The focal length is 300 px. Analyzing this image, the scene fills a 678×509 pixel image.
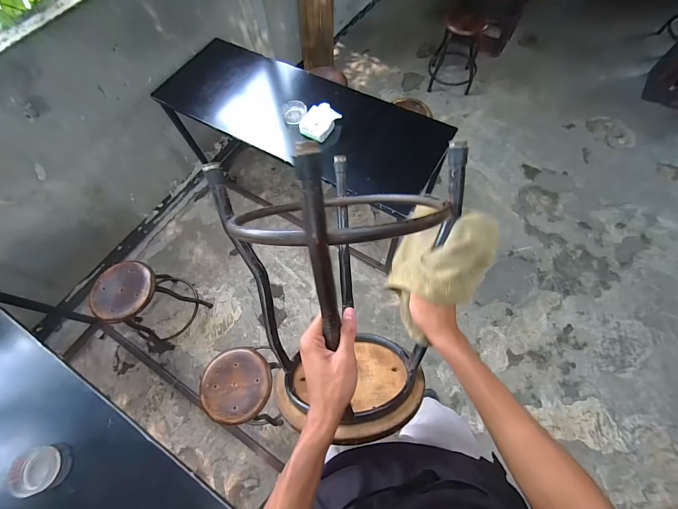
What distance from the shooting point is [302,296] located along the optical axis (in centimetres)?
156.0

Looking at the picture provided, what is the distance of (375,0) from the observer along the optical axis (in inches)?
86.19

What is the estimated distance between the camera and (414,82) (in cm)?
199.8

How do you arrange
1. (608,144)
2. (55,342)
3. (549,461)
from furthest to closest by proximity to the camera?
(608,144), (55,342), (549,461)

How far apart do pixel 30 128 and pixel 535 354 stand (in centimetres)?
217.6

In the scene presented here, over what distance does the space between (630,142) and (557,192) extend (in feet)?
1.61

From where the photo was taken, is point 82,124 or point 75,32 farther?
point 82,124

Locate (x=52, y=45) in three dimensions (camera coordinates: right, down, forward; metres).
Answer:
(-0.922, -0.672, 0.973)

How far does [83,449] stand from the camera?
2.635 ft

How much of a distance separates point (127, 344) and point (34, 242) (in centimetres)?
57.5

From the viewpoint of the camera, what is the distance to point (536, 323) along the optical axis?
1460mm

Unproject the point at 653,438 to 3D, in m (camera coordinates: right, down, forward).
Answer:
(1.318, 0.771, 1.266)

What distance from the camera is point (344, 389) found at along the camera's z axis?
13.23 inches

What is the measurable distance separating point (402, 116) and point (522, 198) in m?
0.97

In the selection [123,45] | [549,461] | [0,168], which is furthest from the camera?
[123,45]

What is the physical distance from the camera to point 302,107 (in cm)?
118.0

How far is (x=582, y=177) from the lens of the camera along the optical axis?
5.602ft

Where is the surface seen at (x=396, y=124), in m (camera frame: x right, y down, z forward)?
(0.216, -0.489, 1.133)

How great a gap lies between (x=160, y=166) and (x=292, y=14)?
3.609 ft

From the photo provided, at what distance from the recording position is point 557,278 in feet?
5.05

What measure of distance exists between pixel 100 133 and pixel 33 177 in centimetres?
28.3

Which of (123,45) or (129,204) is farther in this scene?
(129,204)

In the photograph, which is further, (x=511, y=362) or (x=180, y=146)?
(x=180, y=146)
